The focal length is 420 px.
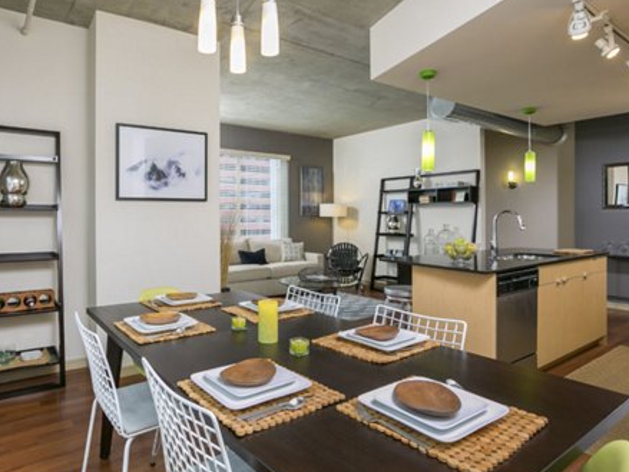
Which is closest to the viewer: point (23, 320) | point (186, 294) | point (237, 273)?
point (186, 294)

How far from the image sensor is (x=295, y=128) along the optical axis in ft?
23.4

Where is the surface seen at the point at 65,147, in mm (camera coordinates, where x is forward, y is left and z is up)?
(3132, 1992, 710)

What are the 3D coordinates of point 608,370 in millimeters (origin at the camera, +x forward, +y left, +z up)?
(3662, -2328, -1072)

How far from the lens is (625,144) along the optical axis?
584 cm

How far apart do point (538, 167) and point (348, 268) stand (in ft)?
10.1

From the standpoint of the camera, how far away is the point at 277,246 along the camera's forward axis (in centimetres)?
691

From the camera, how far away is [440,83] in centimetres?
352

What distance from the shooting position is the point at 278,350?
1570 mm

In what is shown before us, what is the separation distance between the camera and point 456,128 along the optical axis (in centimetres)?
624

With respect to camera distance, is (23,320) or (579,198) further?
(579,198)

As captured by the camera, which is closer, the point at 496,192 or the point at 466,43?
the point at 466,43

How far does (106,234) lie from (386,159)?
521 centimetres

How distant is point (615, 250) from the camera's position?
19.3 ft

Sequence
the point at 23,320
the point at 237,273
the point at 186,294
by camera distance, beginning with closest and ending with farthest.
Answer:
the point at 186,294
the point at 23,320
the point at 237,273

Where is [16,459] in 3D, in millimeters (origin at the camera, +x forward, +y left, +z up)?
(2042, 1538, -1153)

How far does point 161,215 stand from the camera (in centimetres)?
334

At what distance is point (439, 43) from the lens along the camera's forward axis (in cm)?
276

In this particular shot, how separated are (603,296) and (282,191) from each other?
4.84 m

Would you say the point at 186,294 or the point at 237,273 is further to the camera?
the point at 237,273

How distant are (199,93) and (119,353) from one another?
2.35 m

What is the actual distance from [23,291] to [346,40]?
10.9ft

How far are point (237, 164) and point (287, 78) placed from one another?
2.69 m
